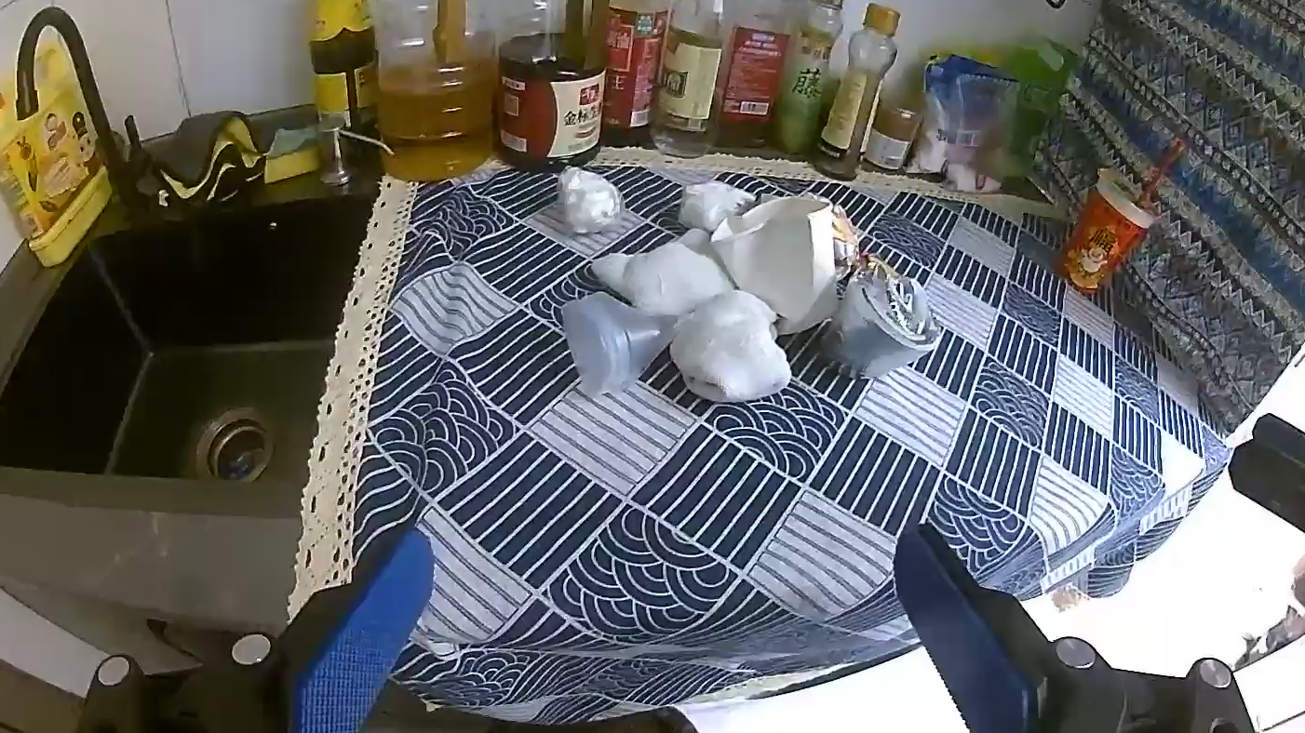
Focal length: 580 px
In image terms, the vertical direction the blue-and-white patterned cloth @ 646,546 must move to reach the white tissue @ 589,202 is up.
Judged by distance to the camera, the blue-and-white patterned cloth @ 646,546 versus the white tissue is closer.
